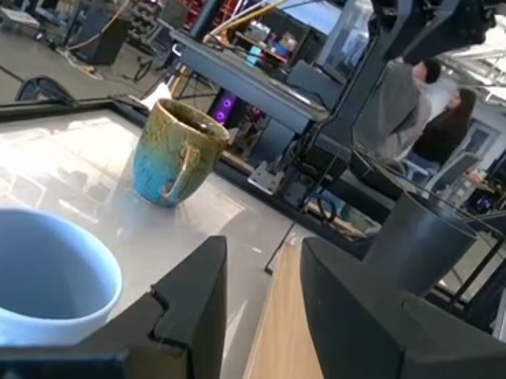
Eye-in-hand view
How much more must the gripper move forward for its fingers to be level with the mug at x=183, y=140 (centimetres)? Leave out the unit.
33
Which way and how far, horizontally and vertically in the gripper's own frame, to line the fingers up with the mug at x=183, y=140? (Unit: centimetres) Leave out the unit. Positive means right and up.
[-5, -6]
